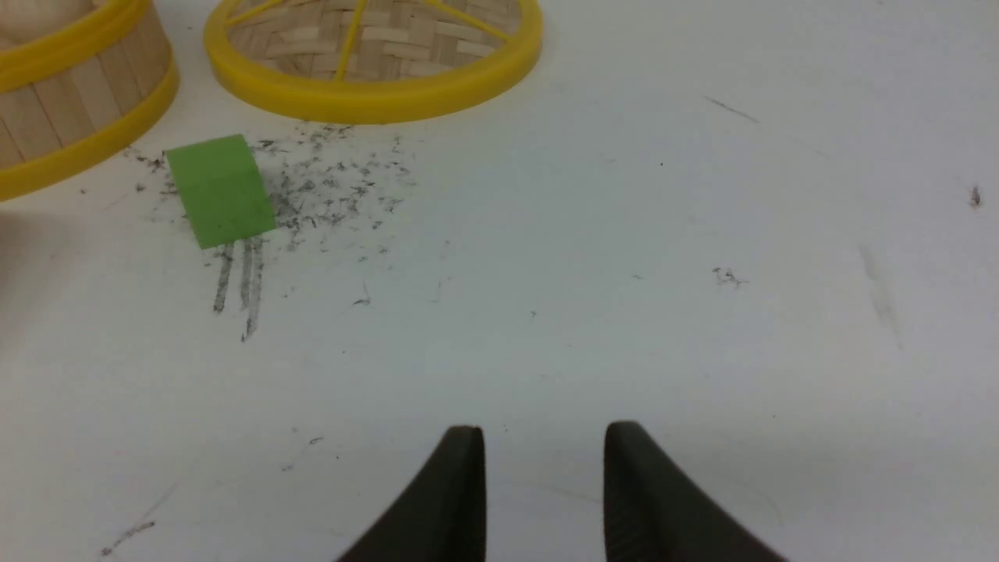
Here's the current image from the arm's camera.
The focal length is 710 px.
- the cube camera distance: 31 cm
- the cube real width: 3 cm
